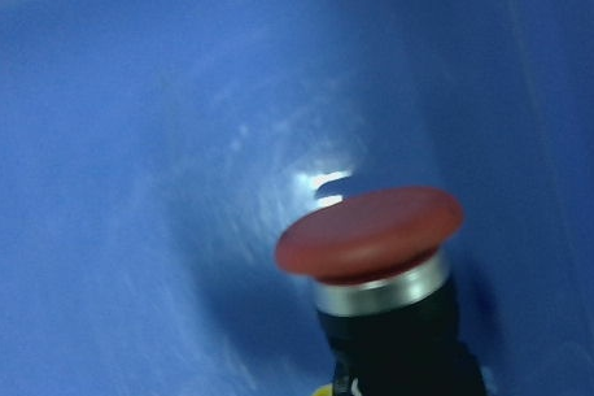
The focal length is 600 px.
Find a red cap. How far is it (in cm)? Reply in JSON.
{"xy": [374, 235], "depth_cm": 10.8}
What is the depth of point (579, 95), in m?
0.153
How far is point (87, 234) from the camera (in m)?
0.168
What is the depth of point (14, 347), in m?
0.176
